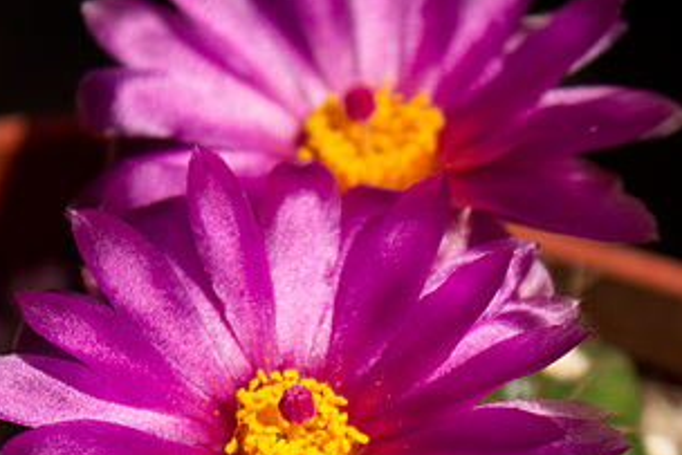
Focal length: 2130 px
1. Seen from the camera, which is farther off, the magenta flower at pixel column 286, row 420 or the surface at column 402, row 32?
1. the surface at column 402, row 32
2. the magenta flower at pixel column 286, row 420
1
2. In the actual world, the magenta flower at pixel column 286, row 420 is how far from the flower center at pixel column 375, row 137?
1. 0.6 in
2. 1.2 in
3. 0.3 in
2
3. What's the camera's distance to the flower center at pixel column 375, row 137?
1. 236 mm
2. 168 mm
2
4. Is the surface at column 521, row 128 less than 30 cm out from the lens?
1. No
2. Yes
2
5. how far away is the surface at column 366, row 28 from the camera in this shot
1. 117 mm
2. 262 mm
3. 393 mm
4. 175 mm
4
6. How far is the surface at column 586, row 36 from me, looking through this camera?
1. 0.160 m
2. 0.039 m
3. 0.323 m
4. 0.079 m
1
